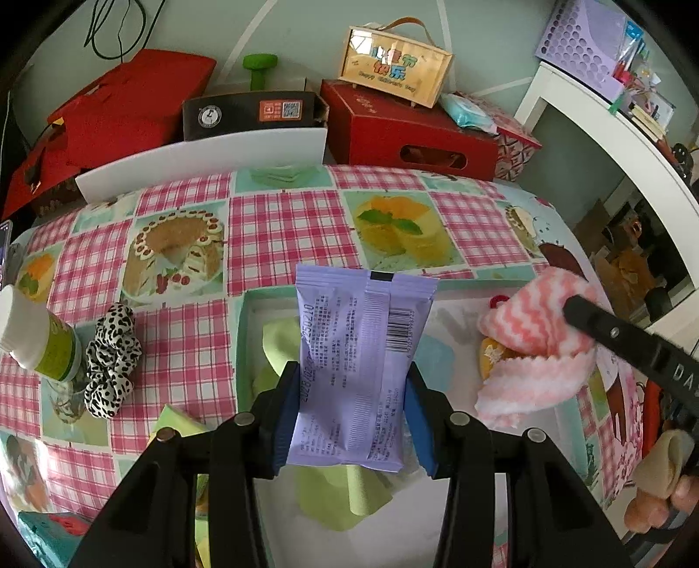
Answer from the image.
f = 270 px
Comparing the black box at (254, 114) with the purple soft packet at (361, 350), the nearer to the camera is the purple soft packet.
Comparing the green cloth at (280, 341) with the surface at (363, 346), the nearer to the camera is the surface at (363, 346).
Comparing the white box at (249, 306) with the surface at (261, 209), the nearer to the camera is the white box at (249, 306).
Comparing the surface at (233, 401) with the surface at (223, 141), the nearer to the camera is the surface at (233, 401).
